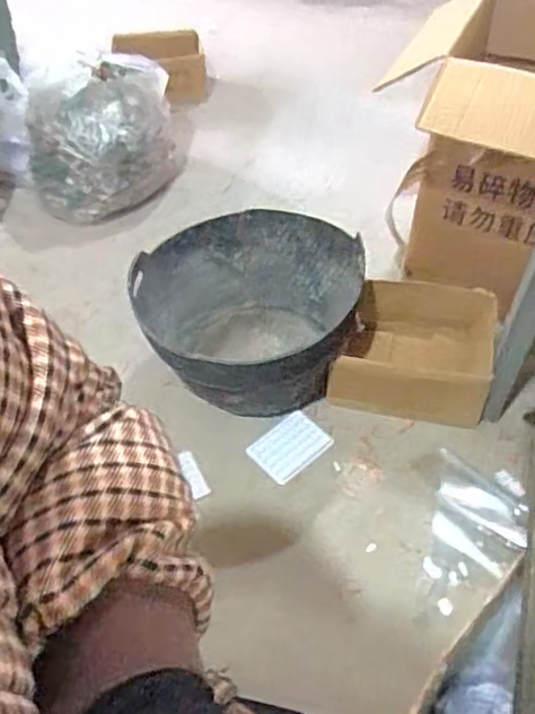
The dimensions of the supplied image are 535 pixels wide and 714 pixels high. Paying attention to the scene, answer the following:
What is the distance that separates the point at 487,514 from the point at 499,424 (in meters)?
0.18

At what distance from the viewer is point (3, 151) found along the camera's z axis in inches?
65.42

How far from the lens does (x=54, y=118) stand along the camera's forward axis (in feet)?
4.78

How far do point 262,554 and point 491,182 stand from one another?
0.74 m

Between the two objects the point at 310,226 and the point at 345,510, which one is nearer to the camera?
the point at 345,510

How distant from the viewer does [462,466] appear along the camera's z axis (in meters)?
1.14

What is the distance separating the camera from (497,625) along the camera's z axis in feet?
2.96

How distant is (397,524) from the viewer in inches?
42.57

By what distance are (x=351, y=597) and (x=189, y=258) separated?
0.67 meters

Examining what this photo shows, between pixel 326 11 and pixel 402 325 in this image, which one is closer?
pixel 402 325

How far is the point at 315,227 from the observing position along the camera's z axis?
1.27 metres

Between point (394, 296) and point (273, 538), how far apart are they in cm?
51.0

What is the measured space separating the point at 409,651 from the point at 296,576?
0.19m

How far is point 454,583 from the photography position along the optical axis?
1.01 m

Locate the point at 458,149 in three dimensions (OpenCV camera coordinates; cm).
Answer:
(33.8, -36.9, 115.7)

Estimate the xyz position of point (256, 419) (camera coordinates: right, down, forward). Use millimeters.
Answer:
(-20, 110, 1204)

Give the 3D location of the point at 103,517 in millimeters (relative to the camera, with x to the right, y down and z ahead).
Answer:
(-68, 66, 278)

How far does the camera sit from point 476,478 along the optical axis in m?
1.13

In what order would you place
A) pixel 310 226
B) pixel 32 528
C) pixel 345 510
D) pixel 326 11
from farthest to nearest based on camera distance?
pixel 326 11 → pixel 310 226 → pixel 345 510 → pixel 32 528

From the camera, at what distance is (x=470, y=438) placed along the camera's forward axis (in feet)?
3.87

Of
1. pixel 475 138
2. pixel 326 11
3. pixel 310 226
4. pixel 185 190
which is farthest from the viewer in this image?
pixel 326 11

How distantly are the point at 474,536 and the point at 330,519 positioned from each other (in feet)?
0.73

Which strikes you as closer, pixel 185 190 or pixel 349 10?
pixel 185 190
